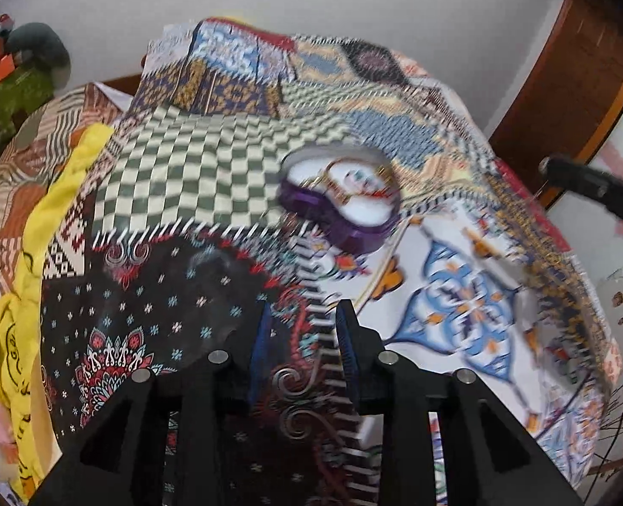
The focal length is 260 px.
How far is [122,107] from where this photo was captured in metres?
0.527

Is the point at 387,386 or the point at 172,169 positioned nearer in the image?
the point at 387,386

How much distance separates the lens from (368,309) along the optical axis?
0.161 meters

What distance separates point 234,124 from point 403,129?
0.711ft

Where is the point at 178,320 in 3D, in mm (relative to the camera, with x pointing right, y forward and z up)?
(-79, 139, -41)

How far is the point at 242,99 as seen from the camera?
0.328 m

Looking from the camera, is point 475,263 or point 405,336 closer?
point 405,336

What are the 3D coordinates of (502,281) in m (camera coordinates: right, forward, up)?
(0.152, 0.167, -0.024)

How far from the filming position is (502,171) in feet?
1.091

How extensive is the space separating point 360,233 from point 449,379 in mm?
123

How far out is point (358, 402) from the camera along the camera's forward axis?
0.223ft

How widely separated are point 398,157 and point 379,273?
15.8 cm

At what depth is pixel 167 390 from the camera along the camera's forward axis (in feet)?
0.205

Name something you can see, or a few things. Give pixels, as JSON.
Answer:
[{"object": "yellow cloth", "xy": [27, 275]}, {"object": "wooden door", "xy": [568, 74]}]

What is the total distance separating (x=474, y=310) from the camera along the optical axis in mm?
144

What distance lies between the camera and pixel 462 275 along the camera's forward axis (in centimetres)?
16.3

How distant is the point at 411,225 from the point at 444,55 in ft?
5.541

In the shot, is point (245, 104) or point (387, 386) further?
point (245, 104)
